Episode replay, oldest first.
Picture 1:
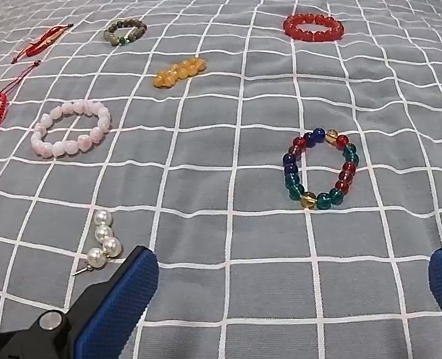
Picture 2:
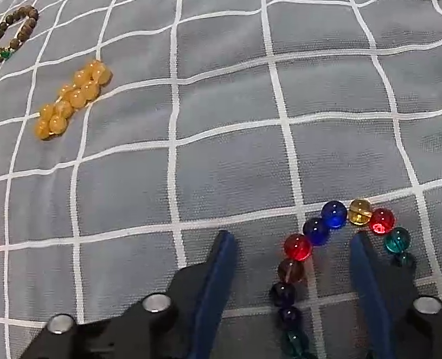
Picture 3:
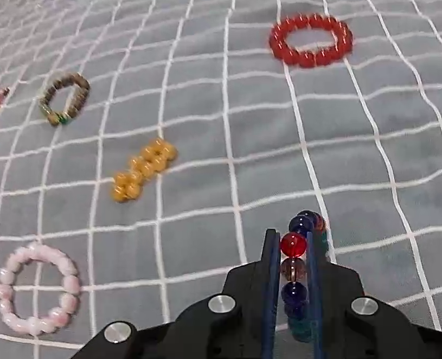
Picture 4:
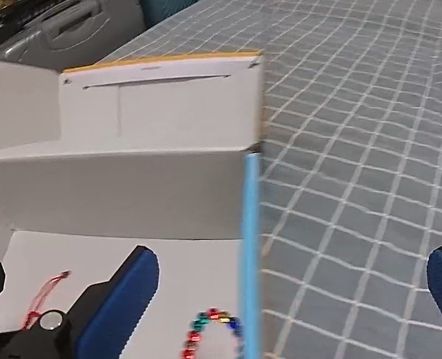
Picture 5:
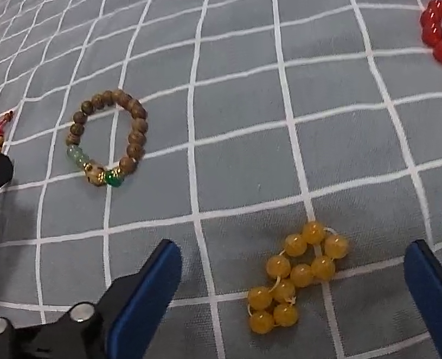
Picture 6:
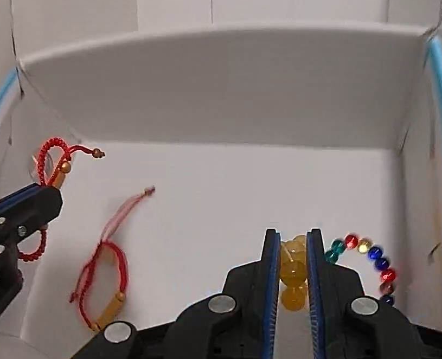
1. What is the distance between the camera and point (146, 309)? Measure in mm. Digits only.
241
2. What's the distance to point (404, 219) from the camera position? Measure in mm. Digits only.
217
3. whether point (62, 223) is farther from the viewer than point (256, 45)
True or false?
True.
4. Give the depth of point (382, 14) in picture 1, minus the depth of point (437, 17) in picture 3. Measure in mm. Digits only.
145
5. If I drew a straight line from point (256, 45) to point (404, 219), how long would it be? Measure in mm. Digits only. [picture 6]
161
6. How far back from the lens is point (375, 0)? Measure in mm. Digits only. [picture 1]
444
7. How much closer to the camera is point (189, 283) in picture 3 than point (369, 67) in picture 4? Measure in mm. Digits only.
393
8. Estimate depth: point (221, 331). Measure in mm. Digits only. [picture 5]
133
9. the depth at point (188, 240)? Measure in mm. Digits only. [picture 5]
149
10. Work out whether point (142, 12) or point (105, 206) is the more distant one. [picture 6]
point (142, 12)
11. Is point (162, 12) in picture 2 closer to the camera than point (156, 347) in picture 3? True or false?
False.
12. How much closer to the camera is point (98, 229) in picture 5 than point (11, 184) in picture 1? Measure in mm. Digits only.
67
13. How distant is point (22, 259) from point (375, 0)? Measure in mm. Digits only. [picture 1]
570
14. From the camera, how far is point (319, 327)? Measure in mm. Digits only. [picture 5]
123
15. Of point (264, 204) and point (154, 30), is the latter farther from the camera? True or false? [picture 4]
True.
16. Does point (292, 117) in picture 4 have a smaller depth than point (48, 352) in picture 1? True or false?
False.
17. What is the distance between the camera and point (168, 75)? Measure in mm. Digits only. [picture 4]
477
